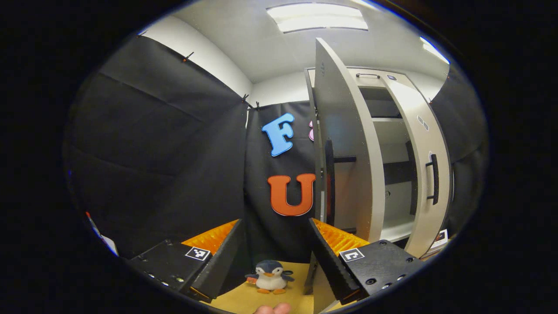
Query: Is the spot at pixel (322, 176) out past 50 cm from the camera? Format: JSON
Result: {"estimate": false}
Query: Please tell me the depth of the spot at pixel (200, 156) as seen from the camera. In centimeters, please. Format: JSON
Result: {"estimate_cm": 61.4}
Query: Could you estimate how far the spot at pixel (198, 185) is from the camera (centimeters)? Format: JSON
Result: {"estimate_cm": 57.1}
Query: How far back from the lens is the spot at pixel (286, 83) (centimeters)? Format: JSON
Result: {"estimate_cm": 157.8}
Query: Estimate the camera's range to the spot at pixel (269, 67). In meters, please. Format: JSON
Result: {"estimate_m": 1.523}
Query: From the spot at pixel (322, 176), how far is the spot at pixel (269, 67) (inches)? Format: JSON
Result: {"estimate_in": 74.1}
